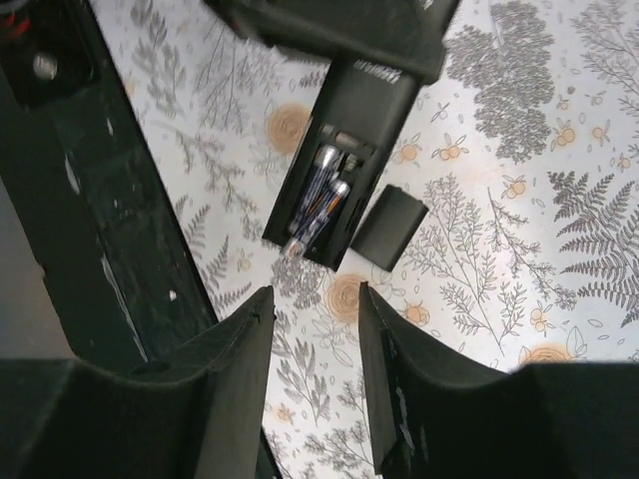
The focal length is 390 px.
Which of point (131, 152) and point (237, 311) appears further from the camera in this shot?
point (131, 152)

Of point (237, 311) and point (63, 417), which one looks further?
point (237, 311)

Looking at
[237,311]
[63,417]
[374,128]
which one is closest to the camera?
[63,417]

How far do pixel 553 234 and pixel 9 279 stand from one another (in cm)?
45.1

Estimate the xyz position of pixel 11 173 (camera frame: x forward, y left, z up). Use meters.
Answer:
(0.322, 0.256, 0.059)

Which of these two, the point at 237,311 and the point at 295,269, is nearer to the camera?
the point at 237,311

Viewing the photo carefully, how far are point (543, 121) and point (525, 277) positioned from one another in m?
0.129

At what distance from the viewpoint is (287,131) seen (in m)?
0.319

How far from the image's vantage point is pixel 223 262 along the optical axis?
1.051 feet

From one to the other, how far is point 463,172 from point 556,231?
3.56 inches

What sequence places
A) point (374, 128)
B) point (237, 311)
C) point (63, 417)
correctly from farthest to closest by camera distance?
point (374, 128), point (237, 311), point (63, 417)

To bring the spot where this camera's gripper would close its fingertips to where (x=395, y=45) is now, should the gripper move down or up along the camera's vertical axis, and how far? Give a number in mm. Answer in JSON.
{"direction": "up", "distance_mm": 96}

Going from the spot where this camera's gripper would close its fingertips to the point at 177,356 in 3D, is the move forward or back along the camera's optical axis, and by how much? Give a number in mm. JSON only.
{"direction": "back", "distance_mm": 68}

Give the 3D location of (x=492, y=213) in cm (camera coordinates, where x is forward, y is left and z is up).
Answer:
(31.9, -14.1, 2.5)

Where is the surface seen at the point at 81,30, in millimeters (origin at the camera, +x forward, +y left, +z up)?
(317, 195, 175)

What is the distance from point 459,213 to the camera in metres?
0.319

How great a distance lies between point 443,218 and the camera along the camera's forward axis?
1.047ft

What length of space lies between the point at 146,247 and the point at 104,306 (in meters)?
0.060

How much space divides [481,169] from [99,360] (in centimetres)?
35.2

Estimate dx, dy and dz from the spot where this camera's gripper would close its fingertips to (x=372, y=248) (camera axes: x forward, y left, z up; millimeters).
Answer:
(163, -43, 15)

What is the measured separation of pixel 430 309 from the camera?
0.320 metres

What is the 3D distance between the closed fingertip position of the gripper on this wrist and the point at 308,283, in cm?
17.2

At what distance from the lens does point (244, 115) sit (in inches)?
12.57

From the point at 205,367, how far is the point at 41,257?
0.325 m

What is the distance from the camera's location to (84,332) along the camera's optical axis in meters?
0.322

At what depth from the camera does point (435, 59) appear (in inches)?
5.95

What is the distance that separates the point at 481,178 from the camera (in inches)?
12.55
